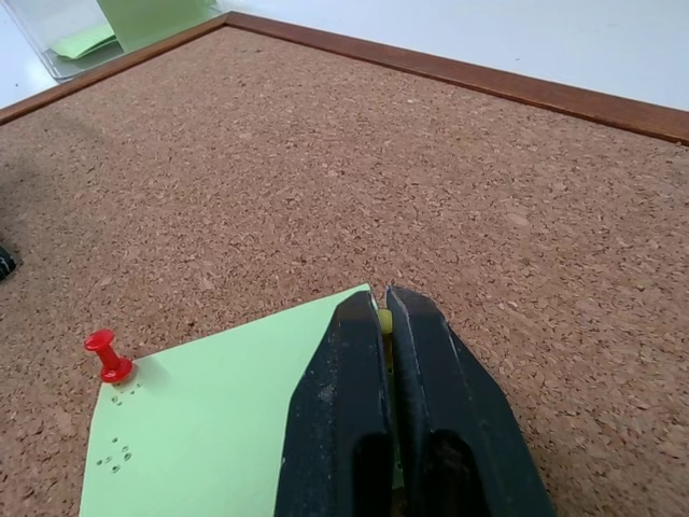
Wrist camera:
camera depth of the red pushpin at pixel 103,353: 10 cm
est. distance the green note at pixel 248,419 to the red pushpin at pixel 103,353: 4 cm
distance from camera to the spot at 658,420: 8 cm
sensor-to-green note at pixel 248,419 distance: 10 cm
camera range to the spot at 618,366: 9 cm
